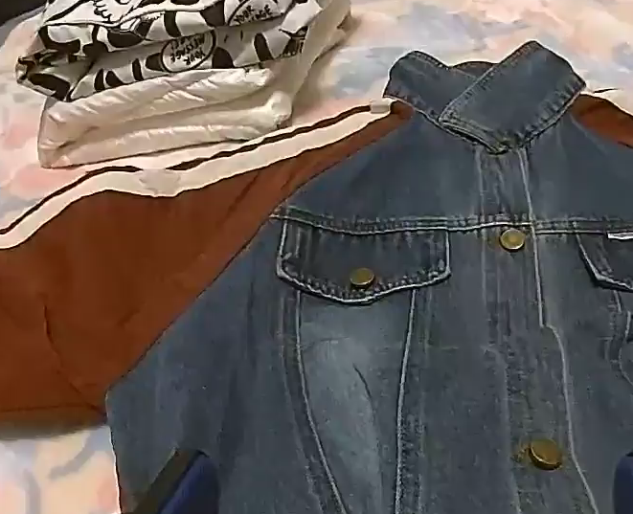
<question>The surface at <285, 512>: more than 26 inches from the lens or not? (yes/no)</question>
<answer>no</answer>
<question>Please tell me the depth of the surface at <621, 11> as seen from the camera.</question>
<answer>Looks like 77.5 centimetres.</answer>
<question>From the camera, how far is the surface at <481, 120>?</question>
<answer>The depth is 54.1 centimetres.</answer>
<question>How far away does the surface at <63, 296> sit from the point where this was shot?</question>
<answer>Looks like 45.2 centimetres.</answer>
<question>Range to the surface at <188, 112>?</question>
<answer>59.0 centimetres from the camera.</answer>
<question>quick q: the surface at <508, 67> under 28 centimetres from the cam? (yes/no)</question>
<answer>no</answer>
